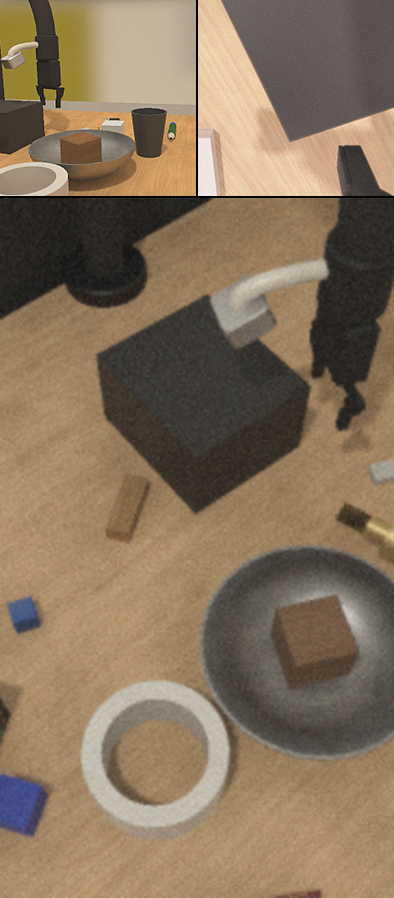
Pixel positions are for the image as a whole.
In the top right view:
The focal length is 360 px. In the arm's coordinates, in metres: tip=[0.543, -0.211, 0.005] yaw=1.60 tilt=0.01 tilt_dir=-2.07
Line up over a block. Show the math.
Block: at (199, 162)
Going straight down, the gripper lands at: (270, 70)
Offset right in the picture ≈ -0.041 m
Offset up in the picture ≈ -0.053 m
Picture right, in the arm's axes = (cos(yaw), sin(yaw)) = (cos(1.60), sin(1.60)) = (-0.029, 1.000)
Picture up, in the arm's axes = (-sin(yaw), cos(yaw)) = (-1.000, -0.029)
Move = offset right * picture right + offset up * picture up = -0.041 * (-0.029, 1.000) + (-0.053) * (-1.000, -0.029) = (0.054, -0.039) m
Target = tip + move = (0.543, -0.211) + (0.054, -0.039) = (0.597, -0.250) m
Distance to move = sqrt(0.054^2 + (-0.039)^2) = 0.067 m
Lined up before the move (within 0.02 m)? 0.067 >= 0.02, so no
